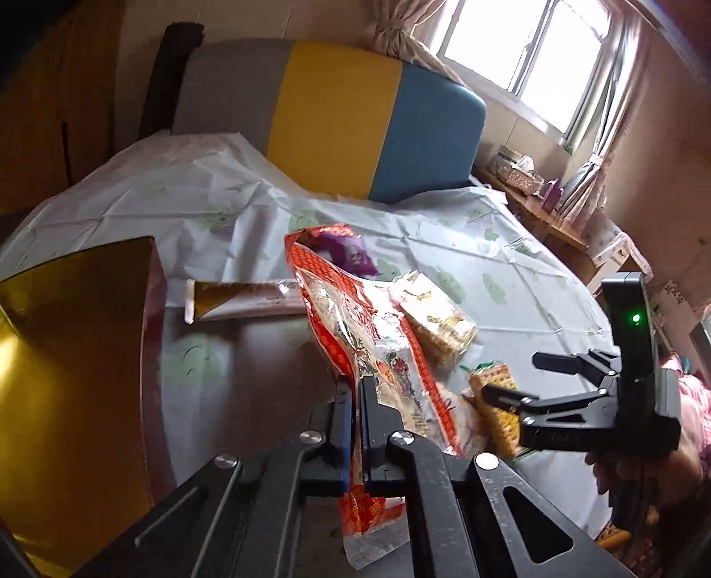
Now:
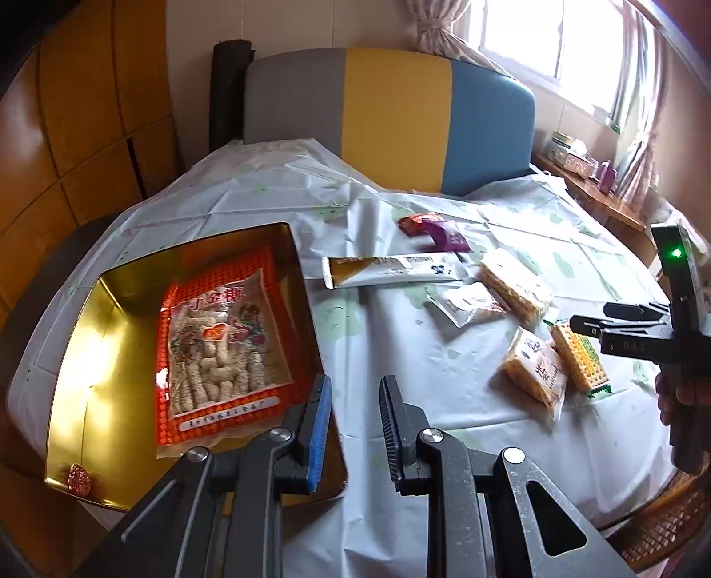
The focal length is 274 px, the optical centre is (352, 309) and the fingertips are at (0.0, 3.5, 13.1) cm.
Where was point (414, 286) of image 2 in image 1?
[296, 320]
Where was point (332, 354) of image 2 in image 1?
[182, 406]
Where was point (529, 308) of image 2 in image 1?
[444, 350]
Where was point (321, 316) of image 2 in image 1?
[175, 357]
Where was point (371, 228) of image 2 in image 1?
[258, 242]
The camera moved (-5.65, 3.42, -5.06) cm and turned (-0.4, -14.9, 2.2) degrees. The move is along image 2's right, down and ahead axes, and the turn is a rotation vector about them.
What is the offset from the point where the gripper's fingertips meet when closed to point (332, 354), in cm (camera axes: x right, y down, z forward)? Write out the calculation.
In image 1: (182, 406)
Lens distortion: too large to triangulate
Depth by eye ≈ 23.8 cm
Right of the camera = (x − centre x) × depth ÷ focal length = (332 − 352) × 23.8 ÷ 274 = -1.7 cm
Down from the camera = (y − centre y) × depth ÷ focal length = (354 − 309) × 23.8 ÷ 274 = 3.9 cm
Offset = (right, down, depth) − fingertips = (-1.7, 3.9, 23.8) − (0.0, 3.5, 13.1) = (-1.7, 0.4, 10.7) cm
Would the fingertips close on that exact spot? no
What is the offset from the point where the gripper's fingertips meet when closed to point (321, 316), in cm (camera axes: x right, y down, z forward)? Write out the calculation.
In image 1: (175, 357)
Lens distortion: too large to triangulate
Depth by eye ≈ 26.4 cm
Right of the camera = (x − centre x) × depth ÷ focal length = (321 − 352) × 26.4 ÷ 274 = -3.0 cm
Down from the camera = (y − centre y) × depth ÷ focal length = (316 − 309) × 26.4 ÷ 274 = 0.7 cm
Offset = (right, down, depth) − fingertips = (-3.0, 0.7, 26.4) − (0.0, 3.5, 13.1) = (-3.0, -2.8, 13.3) cm
Would the fingertips close on that exact spot? no
